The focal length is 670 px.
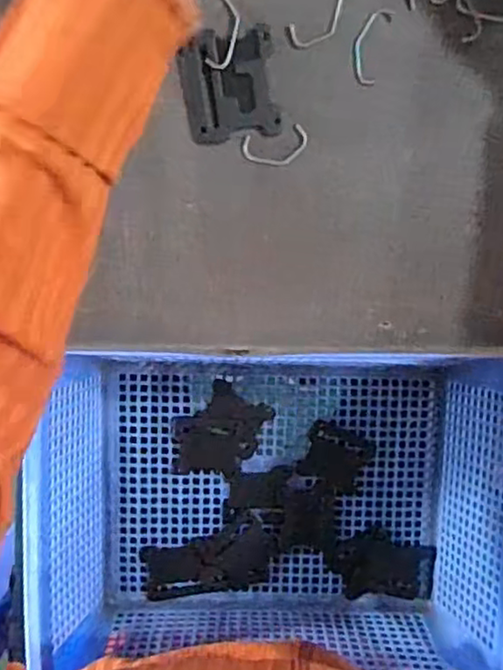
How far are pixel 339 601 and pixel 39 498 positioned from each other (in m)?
0.24

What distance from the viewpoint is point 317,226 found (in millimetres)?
350

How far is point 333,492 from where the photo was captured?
19.42 inches

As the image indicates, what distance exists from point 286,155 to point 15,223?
15.2 centimetres

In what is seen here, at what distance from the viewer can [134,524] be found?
1.581ft

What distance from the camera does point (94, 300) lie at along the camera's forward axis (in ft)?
1.13

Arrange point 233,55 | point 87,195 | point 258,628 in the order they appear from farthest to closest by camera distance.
point 258,628
point 233,55
point 87,195

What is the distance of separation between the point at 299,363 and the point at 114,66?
0.27m

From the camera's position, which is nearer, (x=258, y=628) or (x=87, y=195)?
(x=87, y=195)

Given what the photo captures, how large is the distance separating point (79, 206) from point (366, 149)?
6.21 inches

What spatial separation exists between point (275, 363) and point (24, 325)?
9.84 inches

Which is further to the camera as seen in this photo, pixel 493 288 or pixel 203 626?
pixel 203 626

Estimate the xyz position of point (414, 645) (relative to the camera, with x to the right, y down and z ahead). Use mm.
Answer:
(114, 218, 447)

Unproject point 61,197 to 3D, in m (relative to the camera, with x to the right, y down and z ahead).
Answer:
(-0.070, -0.050, 0.254)

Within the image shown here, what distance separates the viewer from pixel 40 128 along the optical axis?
241 mm

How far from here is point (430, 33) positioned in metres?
0.34

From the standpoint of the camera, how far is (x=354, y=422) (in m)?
0.49

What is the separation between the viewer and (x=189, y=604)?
49.1cm

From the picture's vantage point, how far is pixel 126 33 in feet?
0.82

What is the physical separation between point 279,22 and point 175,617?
15.48 inches

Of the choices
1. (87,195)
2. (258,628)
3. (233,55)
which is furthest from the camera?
(258,628)

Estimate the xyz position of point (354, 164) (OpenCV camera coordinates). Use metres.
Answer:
(0.053, -0.086, 0.346)
